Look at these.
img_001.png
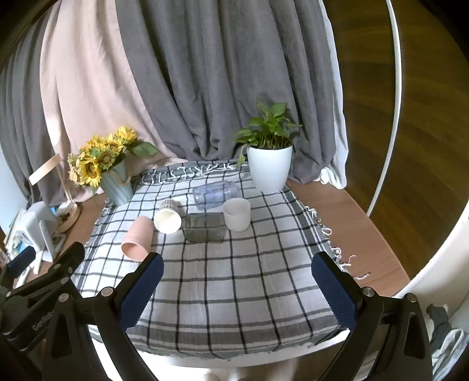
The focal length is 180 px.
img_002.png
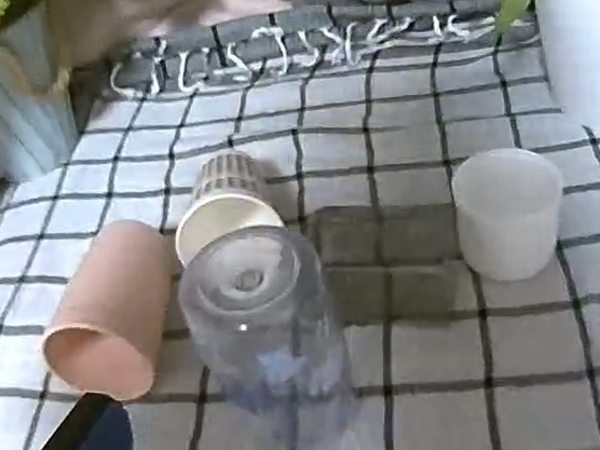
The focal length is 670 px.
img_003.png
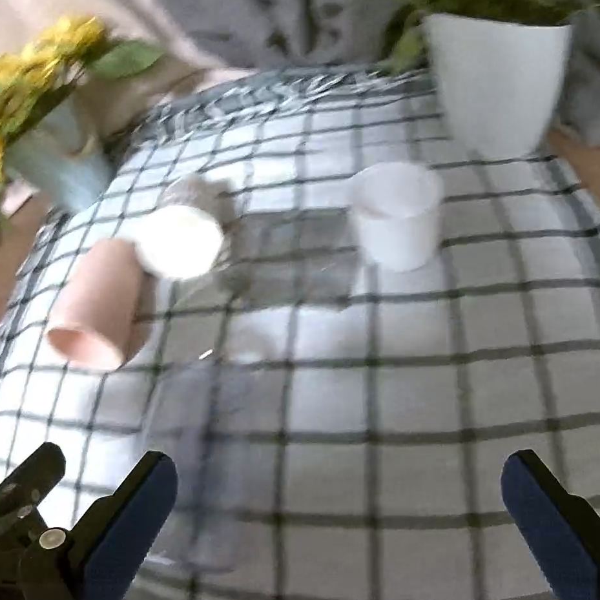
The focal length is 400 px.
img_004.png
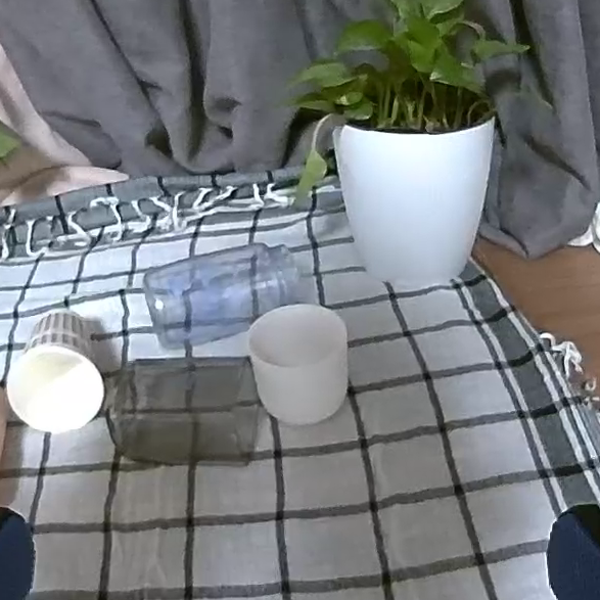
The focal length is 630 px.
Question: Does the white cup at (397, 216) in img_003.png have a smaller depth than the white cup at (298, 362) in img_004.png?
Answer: Yes

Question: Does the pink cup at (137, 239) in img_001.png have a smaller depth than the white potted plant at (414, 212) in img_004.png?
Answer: Yes

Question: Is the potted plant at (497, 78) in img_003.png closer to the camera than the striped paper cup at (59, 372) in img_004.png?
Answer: Yes

